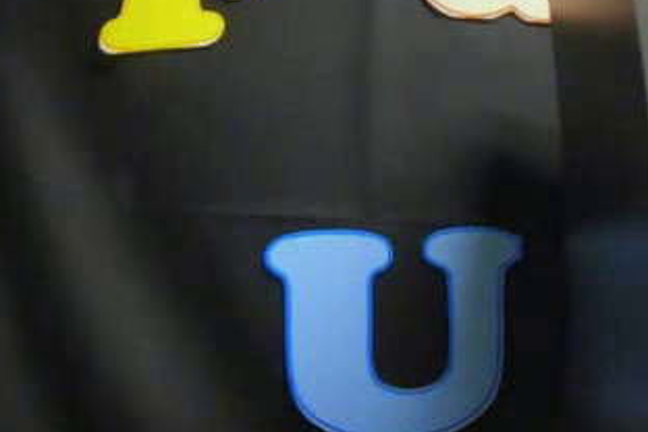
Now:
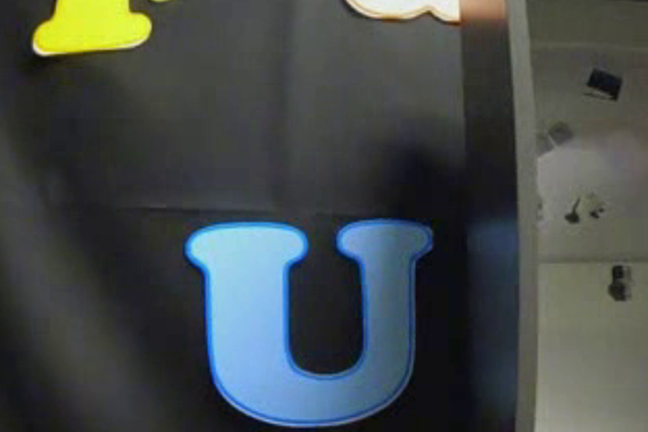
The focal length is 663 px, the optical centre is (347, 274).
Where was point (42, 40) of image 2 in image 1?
[109, 38]
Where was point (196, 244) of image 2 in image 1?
[274, 251]
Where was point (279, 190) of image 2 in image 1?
[361, 195]
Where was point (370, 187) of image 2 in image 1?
[457, 194]
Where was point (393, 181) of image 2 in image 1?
[480, 187]
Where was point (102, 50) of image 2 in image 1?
[173, 49]
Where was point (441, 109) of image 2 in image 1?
[531, 112]
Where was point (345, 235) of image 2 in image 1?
[431, 243]
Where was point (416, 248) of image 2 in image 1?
[505, 257]
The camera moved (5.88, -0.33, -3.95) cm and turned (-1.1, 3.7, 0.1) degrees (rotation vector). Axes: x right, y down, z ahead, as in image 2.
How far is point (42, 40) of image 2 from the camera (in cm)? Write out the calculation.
In image 1: (109, 38)
Lens distortion: too large to triangulate
Estimated depth ~ 85.0 cm
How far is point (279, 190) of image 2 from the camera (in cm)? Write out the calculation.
In image 1: (361, 195)
Lens distortion: too large to triangulate
Estimated depth ~ 91.0 cm
